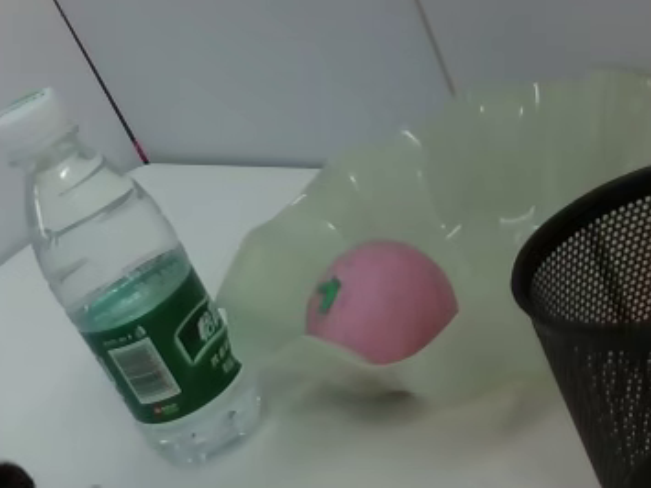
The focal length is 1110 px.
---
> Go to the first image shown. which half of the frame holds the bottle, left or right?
Left
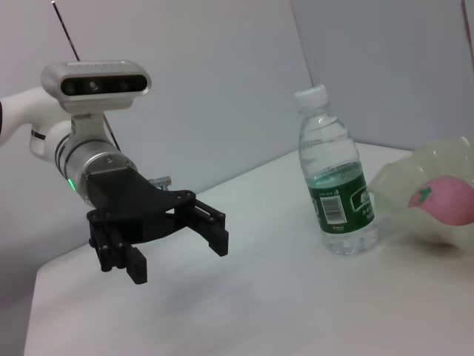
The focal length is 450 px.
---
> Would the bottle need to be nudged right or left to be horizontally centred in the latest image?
Left
